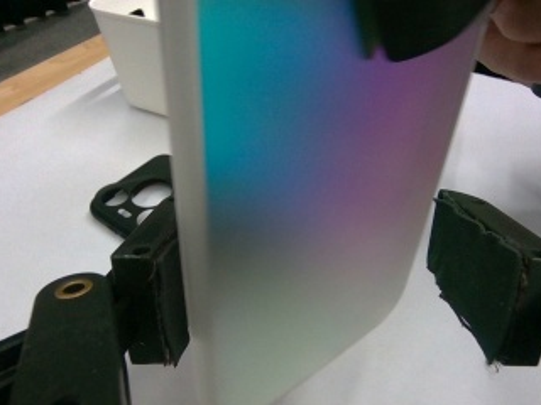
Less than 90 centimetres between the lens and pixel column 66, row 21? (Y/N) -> N
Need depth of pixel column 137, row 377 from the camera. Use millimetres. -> Around 192 millimetres
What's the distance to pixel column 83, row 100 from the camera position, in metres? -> Around 0.377 metres
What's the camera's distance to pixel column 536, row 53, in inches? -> Around 5.5 inches
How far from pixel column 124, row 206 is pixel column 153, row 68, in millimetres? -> Around 127 millimetres
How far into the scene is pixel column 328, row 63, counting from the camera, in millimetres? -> Around 58 millimetres
